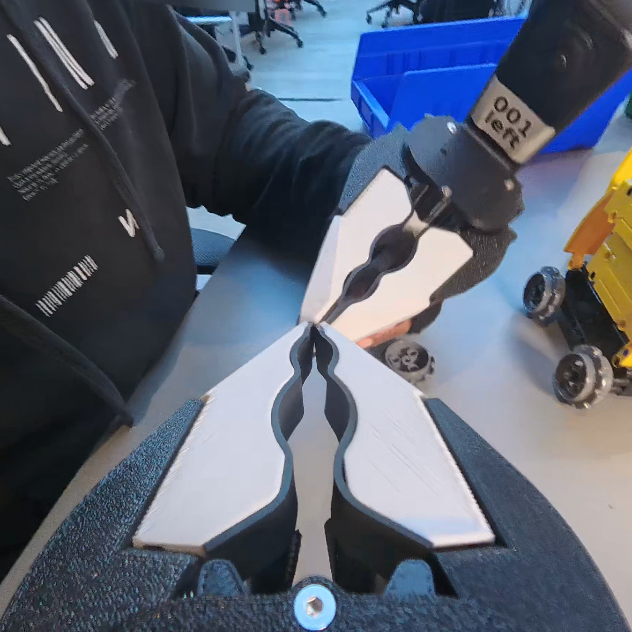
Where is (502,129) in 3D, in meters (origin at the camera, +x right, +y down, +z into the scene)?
(0.097, -0.094, 0.209)

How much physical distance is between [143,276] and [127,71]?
14.3 centimetres

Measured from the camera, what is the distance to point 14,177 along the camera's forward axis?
0.676 feet

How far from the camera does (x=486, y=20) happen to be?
58.4 centimetres

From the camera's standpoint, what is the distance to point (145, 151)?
0.303m

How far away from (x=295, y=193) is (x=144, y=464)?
0.305 meters

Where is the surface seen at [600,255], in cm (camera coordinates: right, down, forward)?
(19.4, -3.8, 26.2)

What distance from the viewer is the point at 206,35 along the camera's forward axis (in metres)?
0.383

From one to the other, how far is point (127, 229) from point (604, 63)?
0.878 feet

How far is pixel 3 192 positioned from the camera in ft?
0.658

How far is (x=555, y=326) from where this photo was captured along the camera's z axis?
0.956 feet

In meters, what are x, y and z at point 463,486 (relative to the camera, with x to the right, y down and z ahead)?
(0.029, 0.034, 0.069)

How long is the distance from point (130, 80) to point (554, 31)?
0.267 m

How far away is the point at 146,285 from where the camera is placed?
281 mm

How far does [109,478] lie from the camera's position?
0.071m

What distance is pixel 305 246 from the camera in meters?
0.368
